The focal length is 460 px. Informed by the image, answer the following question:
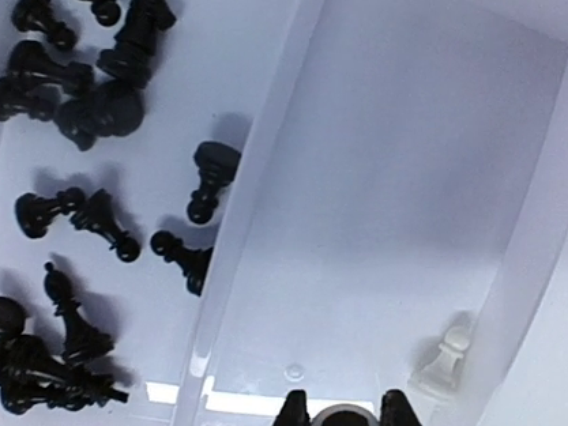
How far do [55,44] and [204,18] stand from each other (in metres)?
0.052

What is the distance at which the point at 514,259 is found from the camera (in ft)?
0.407

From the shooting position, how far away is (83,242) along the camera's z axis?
0.150 metres

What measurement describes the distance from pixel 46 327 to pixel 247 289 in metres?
0.083

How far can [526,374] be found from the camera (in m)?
0.137

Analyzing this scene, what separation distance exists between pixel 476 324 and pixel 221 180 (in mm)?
91

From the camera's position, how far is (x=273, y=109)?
119 millimetres

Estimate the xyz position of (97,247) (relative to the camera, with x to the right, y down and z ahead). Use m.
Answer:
(-0.064, 0.012, 0.149)

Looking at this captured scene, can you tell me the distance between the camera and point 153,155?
0.141m

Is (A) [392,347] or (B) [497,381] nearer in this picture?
(B) [497,381]

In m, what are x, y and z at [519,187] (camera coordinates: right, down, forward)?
(0.072, -0.007, 0.128)

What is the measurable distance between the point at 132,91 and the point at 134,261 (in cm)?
5.5

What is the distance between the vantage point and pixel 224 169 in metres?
0.127

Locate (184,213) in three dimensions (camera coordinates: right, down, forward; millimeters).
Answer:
(-31, 0, 143)

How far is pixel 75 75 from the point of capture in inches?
5.20

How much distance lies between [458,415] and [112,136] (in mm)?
140

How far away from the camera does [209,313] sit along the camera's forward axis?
12.7cm

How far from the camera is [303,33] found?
0.117 meters

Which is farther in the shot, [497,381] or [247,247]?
[247,247]

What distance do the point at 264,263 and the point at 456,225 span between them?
0.196 feet
